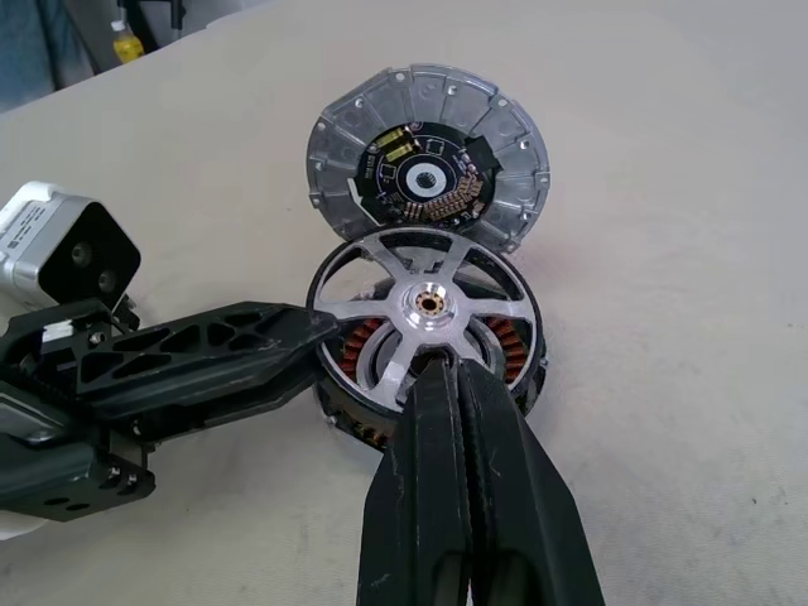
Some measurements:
Find the distance between the lid at (424, 145) and the camera. Give it in centimetres.
18.0 centimetres
Ignore everything else; how wide is the lid at (424, 145)? Give it in centimetres.
8.6 centimetres
